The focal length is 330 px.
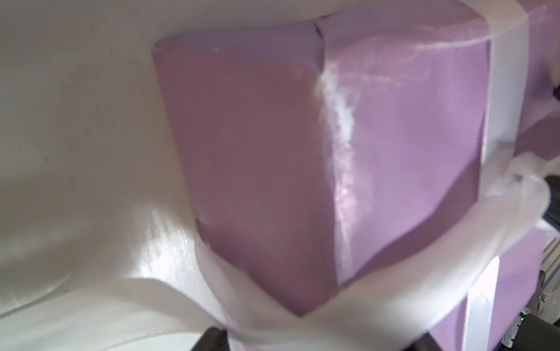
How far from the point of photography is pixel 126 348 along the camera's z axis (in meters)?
0.131

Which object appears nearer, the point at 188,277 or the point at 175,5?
the point at 175,5

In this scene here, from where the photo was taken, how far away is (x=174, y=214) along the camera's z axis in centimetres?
12.7

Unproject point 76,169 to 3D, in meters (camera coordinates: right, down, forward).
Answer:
(-0.060, -0.002, 0.107)

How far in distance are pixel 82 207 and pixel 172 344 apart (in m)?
0.064

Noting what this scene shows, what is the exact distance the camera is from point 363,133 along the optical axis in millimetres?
71

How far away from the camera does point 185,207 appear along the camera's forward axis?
12.9cm

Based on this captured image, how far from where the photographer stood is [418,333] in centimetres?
8.4

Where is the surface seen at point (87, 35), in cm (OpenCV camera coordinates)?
(-5.3, -3.7, 9.8)

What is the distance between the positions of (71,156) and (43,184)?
0.40 inches

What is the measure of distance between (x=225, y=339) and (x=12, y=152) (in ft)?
0.243

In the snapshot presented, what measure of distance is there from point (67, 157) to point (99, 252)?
0.031 m

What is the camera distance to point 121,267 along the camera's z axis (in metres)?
0.122

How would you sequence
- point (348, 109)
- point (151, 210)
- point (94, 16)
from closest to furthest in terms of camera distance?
1. point (348, 109)
2. point (94, 16)
3. point (151, 210)

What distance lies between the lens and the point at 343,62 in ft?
0.215

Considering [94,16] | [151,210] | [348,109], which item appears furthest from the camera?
[151,210]

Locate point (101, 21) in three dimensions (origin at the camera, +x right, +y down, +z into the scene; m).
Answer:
(-0.050, -0.041, 0.099)

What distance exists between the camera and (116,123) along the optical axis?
0.109 meters

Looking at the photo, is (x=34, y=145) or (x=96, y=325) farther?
(x=96, y=325)

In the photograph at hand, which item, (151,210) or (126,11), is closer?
(126,11)

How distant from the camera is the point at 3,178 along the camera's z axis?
0.323 feet

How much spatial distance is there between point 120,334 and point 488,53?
0.147 m
